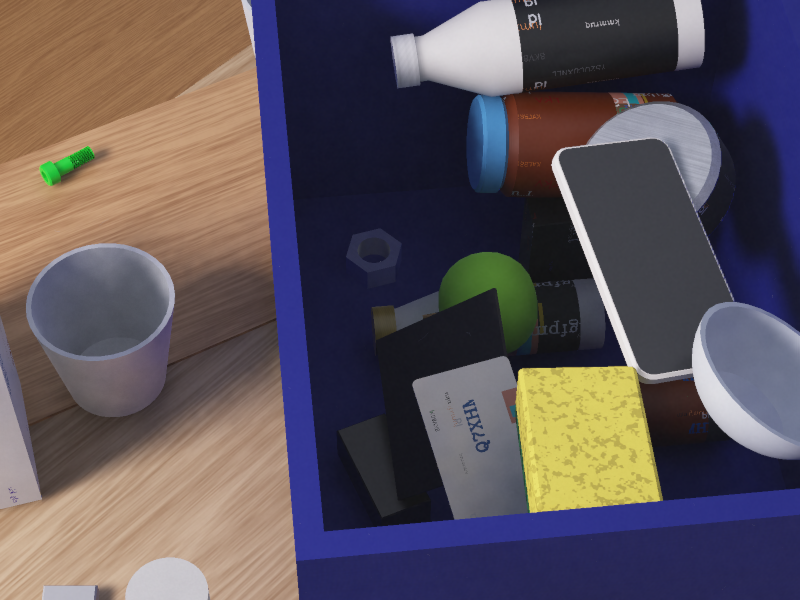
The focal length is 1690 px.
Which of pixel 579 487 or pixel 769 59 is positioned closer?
pixel 579 487

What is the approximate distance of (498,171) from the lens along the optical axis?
0.97m

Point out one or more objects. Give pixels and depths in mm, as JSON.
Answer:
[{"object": "sponge", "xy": [584, 438], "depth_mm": 799}, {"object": "bottle", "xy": [552, 44], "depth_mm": 951}]

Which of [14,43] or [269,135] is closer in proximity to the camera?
[269,135]

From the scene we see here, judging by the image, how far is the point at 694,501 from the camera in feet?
2.38

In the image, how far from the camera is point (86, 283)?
1.01 meters

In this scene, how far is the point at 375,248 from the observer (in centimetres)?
108.2

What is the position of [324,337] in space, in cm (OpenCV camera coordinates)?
(-4.7, 2.3, 104.7)

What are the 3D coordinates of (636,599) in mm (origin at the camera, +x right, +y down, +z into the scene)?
(108, 137, 771)

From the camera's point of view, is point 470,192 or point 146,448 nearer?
point 146,448

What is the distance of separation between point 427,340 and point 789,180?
21.9 cm

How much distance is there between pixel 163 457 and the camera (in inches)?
39.32

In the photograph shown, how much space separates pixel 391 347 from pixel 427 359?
3.1cm

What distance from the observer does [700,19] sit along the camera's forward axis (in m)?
0.95

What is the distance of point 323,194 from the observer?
1114 mm

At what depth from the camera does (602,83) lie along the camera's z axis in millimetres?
1059

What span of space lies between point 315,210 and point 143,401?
0.605 ft

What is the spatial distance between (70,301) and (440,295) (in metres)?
0.22
